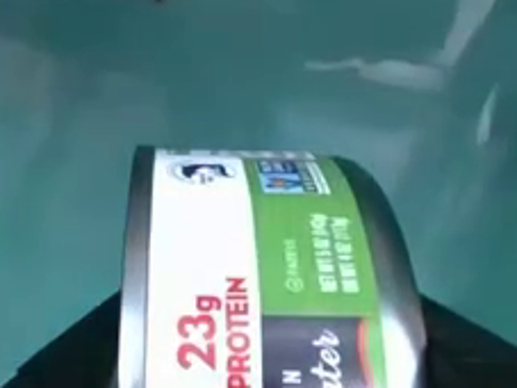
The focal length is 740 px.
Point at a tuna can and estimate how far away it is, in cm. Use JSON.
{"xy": [258, 357], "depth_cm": 7.3}
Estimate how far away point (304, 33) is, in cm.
17.5
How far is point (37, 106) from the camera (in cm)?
18.5
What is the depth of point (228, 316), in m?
0.076
